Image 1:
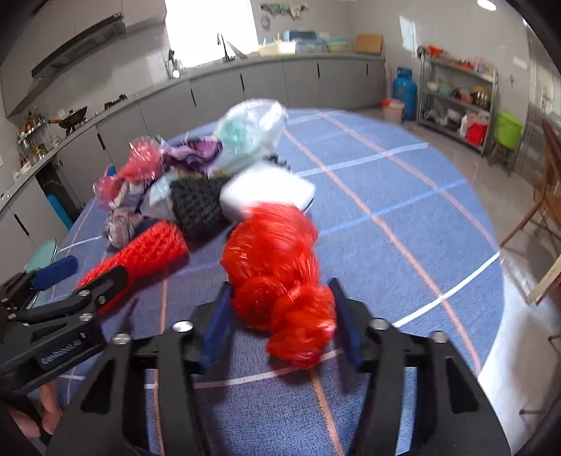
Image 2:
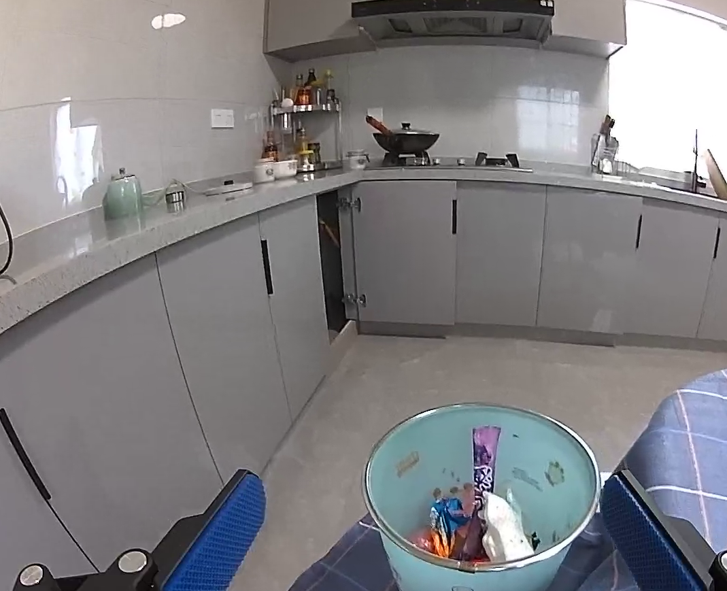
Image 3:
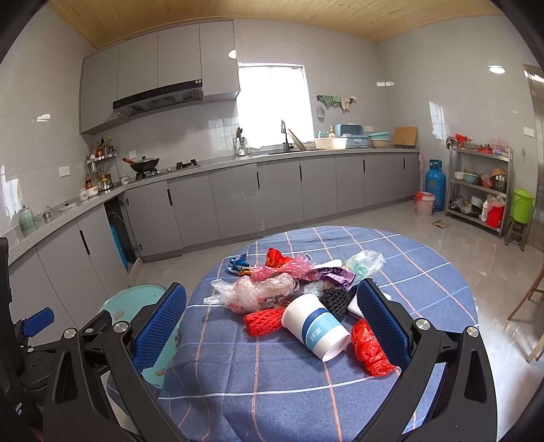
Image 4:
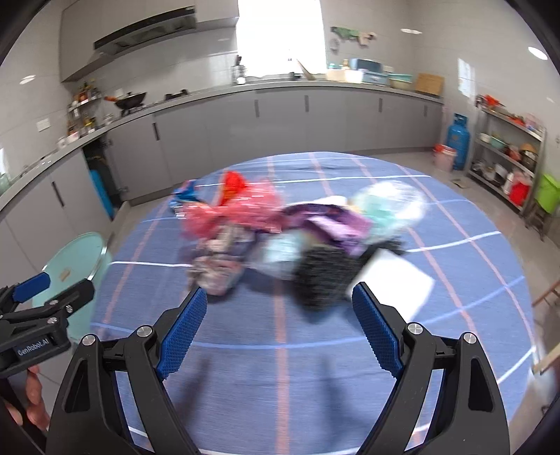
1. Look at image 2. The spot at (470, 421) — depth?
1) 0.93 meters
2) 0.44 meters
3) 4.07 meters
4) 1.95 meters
2) 0.44 meters
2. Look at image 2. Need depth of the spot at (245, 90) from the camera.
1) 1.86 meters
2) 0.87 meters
1) 1.86 meters
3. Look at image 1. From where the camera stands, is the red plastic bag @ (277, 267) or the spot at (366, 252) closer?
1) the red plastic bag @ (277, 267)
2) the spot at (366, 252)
1) the red plastic bag @ (277, 267)
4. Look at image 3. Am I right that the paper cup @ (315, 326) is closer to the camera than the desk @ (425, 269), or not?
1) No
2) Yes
2) Yes
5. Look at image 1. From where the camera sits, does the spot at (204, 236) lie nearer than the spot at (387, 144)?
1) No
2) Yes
2) Yes
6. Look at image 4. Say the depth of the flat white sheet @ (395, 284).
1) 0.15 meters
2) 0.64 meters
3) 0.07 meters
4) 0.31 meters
1) 0.15 meters
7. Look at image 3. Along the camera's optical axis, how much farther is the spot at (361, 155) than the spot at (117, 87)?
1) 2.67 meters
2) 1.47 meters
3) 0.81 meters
3) 0.81 meters
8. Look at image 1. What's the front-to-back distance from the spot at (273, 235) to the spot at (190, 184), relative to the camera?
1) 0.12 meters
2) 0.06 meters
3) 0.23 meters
2) 0.06 meters
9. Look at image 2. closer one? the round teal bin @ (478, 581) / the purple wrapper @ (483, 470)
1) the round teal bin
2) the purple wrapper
1) the round teal bin
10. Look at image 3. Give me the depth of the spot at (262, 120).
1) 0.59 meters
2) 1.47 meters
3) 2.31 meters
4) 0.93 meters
3) 2.31 meters
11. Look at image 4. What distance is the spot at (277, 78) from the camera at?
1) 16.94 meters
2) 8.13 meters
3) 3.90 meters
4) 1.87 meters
4) 1.87 meters
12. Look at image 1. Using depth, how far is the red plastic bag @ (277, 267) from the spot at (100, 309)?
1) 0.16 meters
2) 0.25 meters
1) 0.16 meters
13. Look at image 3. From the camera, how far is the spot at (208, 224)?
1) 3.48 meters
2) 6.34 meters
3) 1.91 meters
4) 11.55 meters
3) 1.91 meters
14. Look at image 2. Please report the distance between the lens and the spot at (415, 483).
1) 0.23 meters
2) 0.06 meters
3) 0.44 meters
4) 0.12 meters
3) 0.44 meters
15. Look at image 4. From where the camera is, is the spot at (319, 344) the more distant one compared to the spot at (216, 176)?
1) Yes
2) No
2) No
